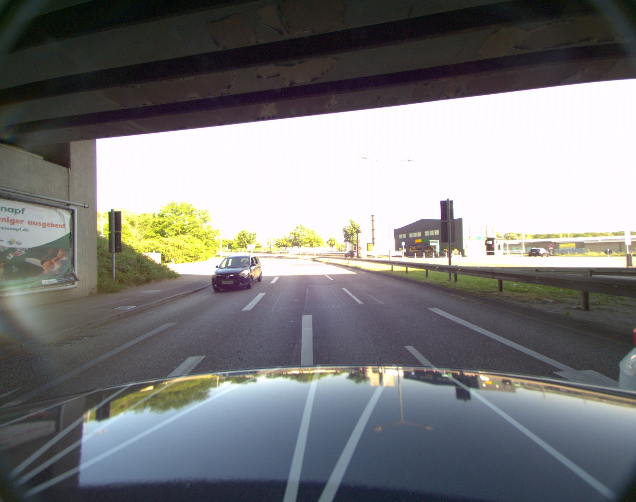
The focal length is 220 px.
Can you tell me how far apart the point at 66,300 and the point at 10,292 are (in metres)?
1.50

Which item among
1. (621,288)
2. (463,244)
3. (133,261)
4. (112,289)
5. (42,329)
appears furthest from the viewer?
(463,244)

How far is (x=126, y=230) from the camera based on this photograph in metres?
43.5

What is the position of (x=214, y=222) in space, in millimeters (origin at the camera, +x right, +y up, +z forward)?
(-29026, 8512, 61831)

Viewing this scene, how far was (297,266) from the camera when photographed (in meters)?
29.1

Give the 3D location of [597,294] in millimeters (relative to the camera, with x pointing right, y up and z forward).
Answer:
(5192, -760, 4169)

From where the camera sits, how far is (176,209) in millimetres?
54740

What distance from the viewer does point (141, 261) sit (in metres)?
13.4

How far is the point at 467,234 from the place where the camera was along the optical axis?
4126 cm

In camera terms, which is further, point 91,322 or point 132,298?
point 132,298

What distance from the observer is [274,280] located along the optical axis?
14.6 meters

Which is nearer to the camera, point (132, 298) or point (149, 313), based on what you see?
point (149, 313)

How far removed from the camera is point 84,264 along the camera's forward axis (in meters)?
8.04

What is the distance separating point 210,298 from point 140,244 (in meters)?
41.3

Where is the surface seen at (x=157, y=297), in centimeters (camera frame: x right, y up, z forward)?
(-630, -171, 868)

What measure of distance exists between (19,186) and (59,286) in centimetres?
301

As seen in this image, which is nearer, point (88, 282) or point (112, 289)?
point (88, 282)

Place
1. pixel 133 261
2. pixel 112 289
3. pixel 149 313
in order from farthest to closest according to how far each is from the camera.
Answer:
pixel 133 261 → pixel 112 289 → pixel 149 313

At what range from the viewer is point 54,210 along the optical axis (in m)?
7.01

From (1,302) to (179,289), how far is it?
206 inches

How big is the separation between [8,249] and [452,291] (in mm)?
13160

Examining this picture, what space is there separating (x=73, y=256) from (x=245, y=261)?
5.96m

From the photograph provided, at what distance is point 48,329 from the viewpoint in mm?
5048
